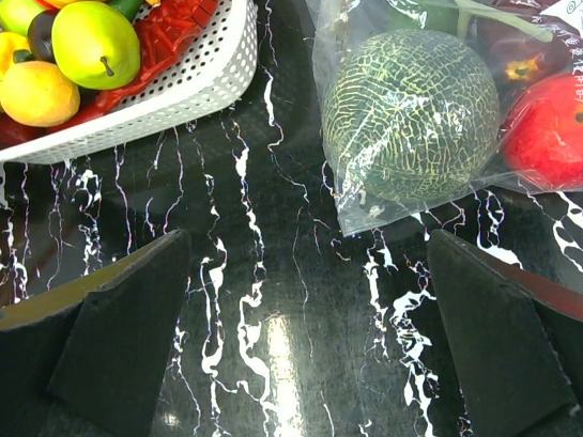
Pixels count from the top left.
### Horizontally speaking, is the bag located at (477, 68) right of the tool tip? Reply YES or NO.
YES

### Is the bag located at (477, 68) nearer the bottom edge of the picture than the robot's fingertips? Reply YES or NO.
NO

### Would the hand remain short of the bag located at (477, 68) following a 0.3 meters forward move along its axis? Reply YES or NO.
NO

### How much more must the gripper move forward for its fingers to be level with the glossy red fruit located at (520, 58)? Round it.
6 inches

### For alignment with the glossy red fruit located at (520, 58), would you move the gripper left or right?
Right

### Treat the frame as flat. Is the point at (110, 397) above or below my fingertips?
Below

